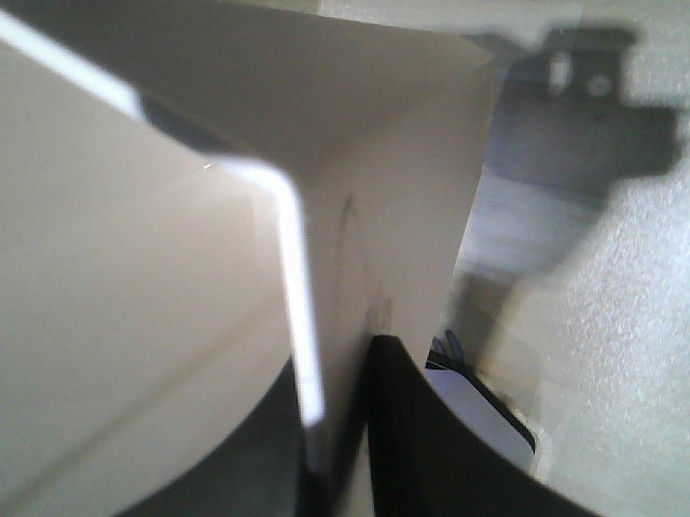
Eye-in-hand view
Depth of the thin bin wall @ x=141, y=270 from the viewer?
Roughly 0.329 m from the viewpoint.

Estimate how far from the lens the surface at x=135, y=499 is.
The depth is 0.224 m.

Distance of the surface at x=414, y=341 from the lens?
Somewhere near 0.197 m.

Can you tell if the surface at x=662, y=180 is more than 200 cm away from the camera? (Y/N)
N

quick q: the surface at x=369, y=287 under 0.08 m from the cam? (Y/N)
N

